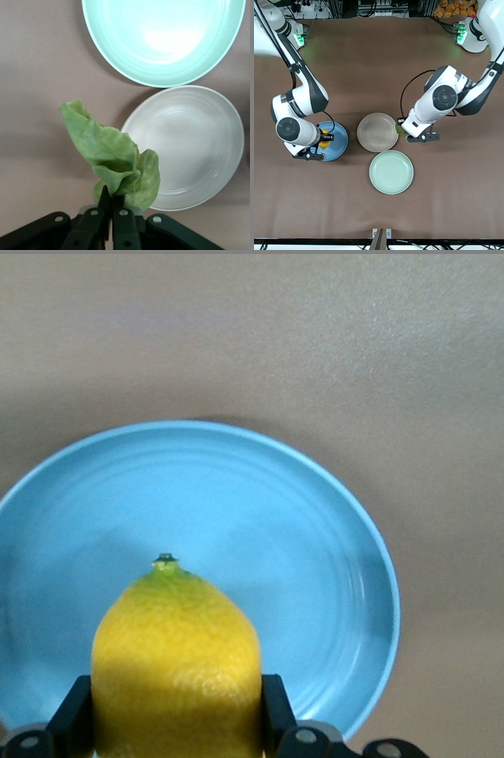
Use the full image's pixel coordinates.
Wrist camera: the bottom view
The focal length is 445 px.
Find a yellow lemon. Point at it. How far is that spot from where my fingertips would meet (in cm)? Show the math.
Where the fingertips would meet: at (179, 691), depth: about 16.4 cm
Yellow lemon: at (177, 690), depth: about 12.6 cm
Ahead = object depth - fingertip depth = 12.6 - 16.4 = -3.8 cm
Right of the fingertips: about 0.2 cm
Down from the fingertips: about -1.4 cm
Distance = sqrt(ahead^2 + right^2 + down^2) = sqrt((-3.8)^2 + 0.2^2 + (-1.4)^2) = 4.1 cm
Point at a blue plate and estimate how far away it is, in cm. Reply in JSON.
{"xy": [320, 563], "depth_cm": 20.8}
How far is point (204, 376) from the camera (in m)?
0.195
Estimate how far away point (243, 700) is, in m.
0.132
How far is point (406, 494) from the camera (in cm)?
21.0
